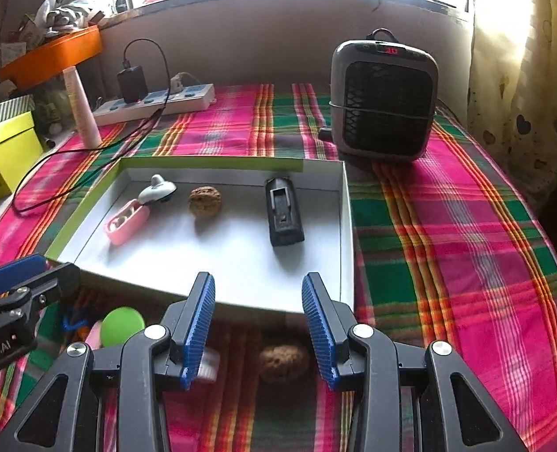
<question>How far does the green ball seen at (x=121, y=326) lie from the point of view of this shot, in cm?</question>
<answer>14.0 centimetres</answer>
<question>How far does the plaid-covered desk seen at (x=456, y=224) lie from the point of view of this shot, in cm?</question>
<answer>22.7 centimetres</answer>
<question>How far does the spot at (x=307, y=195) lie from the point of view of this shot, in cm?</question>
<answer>25.6 centimetres</answer>
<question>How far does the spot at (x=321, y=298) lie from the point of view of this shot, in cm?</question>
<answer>10.0 centimetres</answer>
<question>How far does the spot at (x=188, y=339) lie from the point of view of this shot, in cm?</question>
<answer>7.6 centimetres</answer>
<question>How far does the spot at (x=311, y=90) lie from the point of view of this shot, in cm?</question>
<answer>46.6 centimetres</answer>
